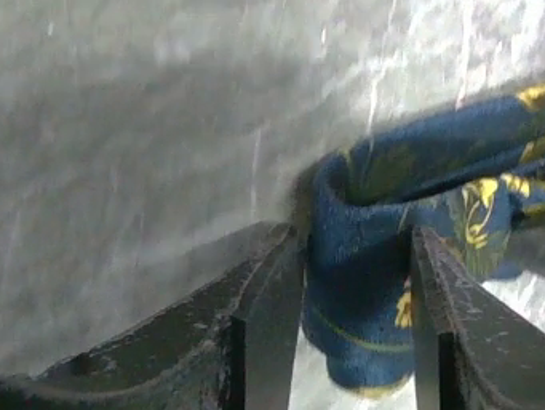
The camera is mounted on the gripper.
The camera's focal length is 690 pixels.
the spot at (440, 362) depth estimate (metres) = 0.084
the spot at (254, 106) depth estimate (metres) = 0.149
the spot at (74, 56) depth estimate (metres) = 0.125
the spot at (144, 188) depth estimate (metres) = 0.141
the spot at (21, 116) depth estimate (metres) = 0.124
